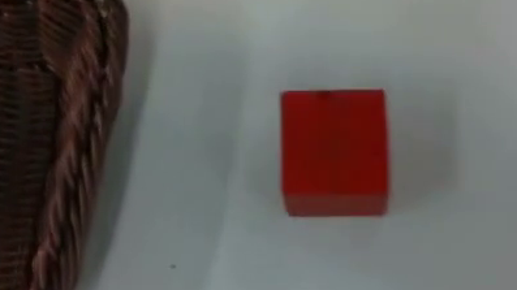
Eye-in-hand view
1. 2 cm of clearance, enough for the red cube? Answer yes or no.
no
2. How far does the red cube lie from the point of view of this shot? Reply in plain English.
Its depth is about 35.5 cm.
